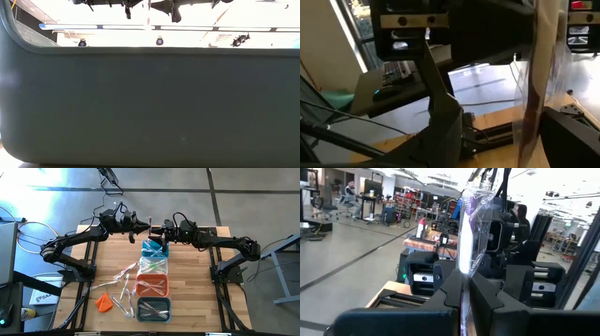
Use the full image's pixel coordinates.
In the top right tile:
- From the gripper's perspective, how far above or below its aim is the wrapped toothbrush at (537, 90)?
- 0.6 inches up
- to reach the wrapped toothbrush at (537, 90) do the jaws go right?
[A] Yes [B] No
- A
